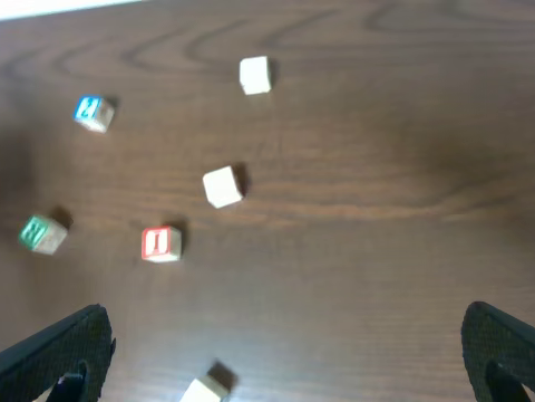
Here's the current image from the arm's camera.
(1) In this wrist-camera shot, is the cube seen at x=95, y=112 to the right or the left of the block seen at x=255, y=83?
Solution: left
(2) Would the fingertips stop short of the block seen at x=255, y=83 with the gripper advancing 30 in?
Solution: no
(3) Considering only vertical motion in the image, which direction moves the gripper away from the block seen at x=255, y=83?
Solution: down
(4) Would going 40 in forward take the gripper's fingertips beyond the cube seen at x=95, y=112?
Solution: yes
